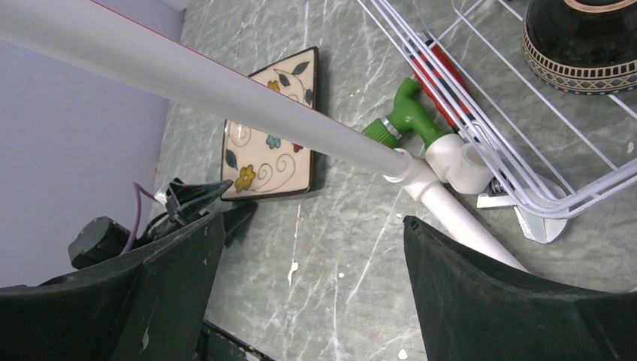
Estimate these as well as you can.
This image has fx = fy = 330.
If the gripper slid straight sideways into the green tap at [406, 113], which side of the green tap at [406, 113], as the camera sees it, would not take the hit, right or left?
Answer: right
If you tore the picture into two strips with a vertical tear separating the green tap at [406, 113] from the pipe at [226, 98], which strip would the pipe at [226, 98] be on, the left or right strip?
Answer: left
If the image centre were the origin and the x-axis pointed right, would the brown bowl at [582, 45]'s x value be negative or positive?
Answer: positive
